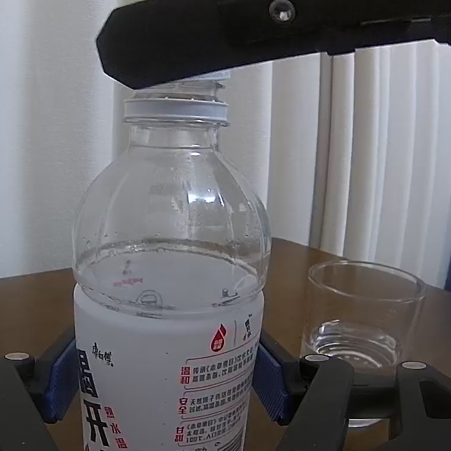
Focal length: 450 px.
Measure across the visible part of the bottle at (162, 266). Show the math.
Physical span ~ 5.3 cm
Endpoints: (73, 268), (267, 264)
Span in pixels = sqrt((267 - 73)**2 + (268 - 264)**2) = 194 px
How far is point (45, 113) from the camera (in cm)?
47.7
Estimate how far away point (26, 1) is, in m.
0.42
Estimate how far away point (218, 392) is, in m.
0.12
